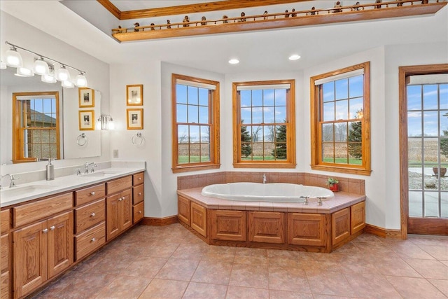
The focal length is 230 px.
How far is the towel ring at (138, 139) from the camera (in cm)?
350.8
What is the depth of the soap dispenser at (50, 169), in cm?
250.0
